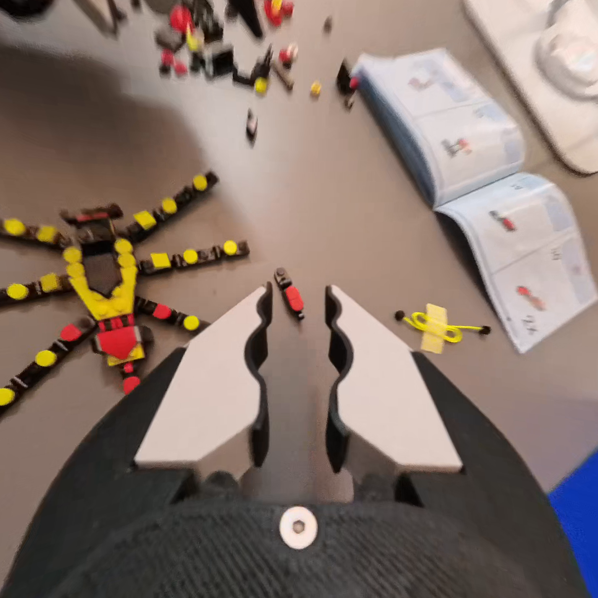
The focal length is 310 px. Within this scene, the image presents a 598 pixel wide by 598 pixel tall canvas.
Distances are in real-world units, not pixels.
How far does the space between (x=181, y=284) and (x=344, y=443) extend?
15.1 centimetres

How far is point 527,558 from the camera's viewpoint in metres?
0.047

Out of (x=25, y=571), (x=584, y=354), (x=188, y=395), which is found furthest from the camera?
(x=584, y=354)

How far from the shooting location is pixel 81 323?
16.4 centimetres

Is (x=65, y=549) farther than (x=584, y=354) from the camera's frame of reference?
No

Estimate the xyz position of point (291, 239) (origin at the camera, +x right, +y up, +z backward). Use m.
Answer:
(-0.005, 0.039, -0.214)

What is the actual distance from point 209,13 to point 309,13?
8.9 cm

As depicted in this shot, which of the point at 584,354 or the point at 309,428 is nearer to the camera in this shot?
the point at 309,428

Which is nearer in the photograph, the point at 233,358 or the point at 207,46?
the point at 233,358

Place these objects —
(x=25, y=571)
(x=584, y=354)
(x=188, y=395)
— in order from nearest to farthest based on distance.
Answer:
(x=25, y=571) < (x=188, y=395) < (x=584, y=354)

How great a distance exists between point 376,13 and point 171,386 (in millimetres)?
365

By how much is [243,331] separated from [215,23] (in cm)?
25.6

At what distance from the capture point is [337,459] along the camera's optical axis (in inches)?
2.95

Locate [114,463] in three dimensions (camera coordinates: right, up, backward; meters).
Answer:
(-0.038, -0.034, -0.061)

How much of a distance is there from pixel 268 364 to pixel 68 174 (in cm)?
16.9

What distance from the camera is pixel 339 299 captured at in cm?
12.0

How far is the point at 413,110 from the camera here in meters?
0.246

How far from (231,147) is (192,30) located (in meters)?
0.097

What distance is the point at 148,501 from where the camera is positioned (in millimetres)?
55

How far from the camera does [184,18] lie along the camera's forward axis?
23.7 centimetres

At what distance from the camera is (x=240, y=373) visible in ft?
0.274

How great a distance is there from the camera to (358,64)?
0.254 metres

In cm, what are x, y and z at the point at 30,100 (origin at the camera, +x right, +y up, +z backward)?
(-16.8, 12.2, -20.1)
